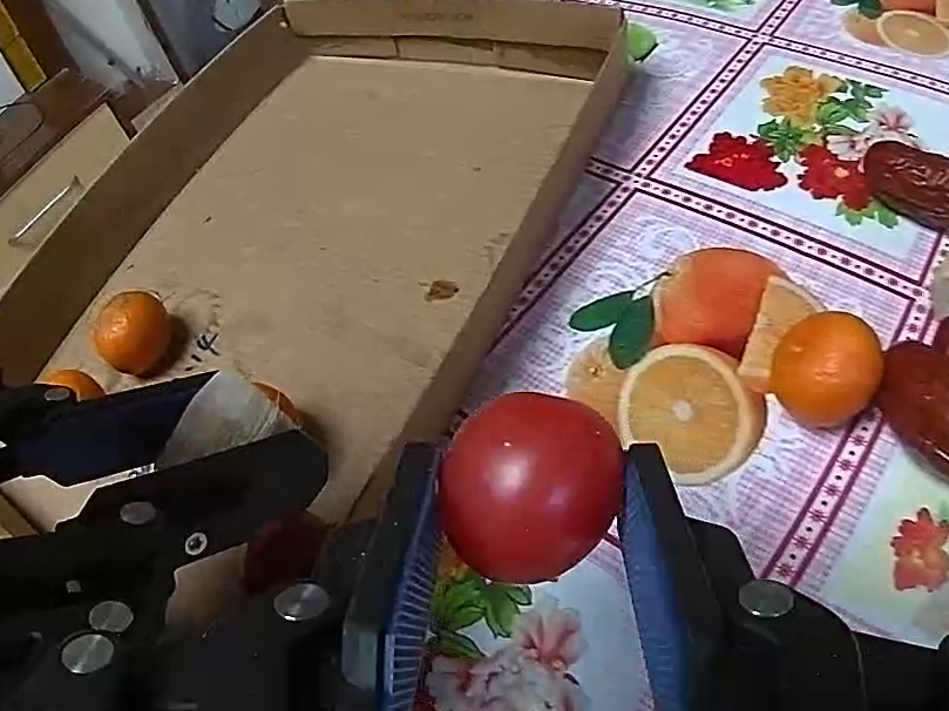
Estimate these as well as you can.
<question>Would the left-right distance between the orange at pixel (829, 363) and the red tomato at pixel (536, 468) start shrinking if the orange at pixel (829, 363) rolled toward the right of the picture?</question>
<answer>no</answer>
<question>If someone named the wrong side of the red tomato at pixel (536, 468) for the orange at pixel (829, 363) from the camera's view, which side would the error say: left or right?</question>
<answer>left</answer>
<question>If a cord tied at the lens exactly reached the orange at pixel (829, 363), would it be too short for the red tomato at pixel (536, 468)?</question>
<answer>no</answer>
